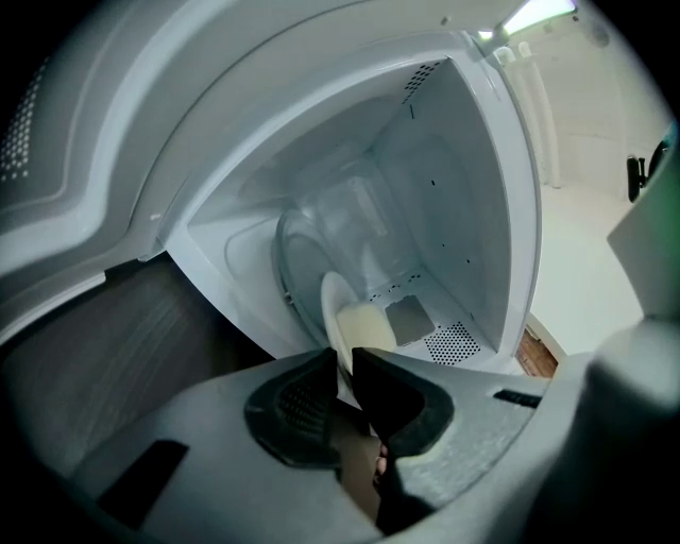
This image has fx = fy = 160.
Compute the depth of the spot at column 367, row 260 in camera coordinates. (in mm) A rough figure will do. 378
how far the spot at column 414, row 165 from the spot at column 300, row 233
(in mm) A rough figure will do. 187
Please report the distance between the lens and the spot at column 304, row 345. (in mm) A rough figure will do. 134
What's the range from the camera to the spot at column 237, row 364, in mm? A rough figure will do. 108
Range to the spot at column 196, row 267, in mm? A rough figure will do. 85
